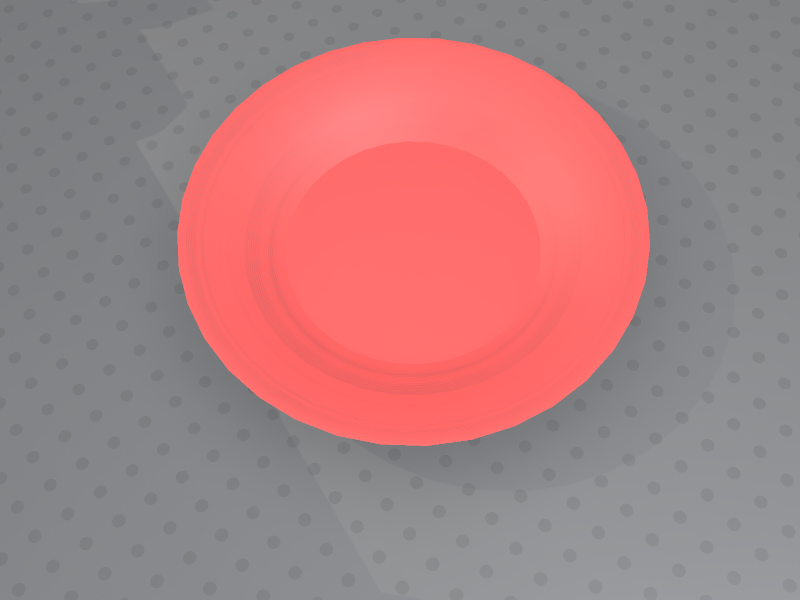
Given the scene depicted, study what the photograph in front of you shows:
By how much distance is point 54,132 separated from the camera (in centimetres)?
44.6

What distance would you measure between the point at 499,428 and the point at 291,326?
9.0cm

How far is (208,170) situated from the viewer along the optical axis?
40.9cm

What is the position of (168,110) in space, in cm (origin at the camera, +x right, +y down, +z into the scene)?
(-10.0, -8.2, 45.0)

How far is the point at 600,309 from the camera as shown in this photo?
38.3 centimetres

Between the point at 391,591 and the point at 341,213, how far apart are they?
0.495ft

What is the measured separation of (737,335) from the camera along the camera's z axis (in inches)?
15.64

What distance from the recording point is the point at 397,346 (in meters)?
0.393

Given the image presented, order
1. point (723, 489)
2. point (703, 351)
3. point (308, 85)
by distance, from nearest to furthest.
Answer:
1. point (723, 489)
2. point (703, 351)
3. point (308, 85)

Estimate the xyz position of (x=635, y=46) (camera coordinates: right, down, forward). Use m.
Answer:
(0.105, -0.113, 0.461)

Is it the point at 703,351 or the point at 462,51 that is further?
the point at 462,51

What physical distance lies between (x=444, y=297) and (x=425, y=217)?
0.121 ft

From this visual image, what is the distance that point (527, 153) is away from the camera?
1.396 ft

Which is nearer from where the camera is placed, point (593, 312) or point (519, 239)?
point (593, 312)

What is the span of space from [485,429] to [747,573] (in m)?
0.103

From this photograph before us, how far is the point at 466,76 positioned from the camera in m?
0.433

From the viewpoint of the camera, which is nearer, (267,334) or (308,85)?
(267,334)

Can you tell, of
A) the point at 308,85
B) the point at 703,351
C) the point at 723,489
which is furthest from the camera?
the point at 308,85

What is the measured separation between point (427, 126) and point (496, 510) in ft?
0.537

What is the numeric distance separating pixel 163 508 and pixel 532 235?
0.575 ft

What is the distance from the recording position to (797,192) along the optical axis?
42.6cm

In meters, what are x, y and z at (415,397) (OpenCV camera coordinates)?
(0.006, 0.035, 0.376)

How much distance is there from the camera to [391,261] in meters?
0.410
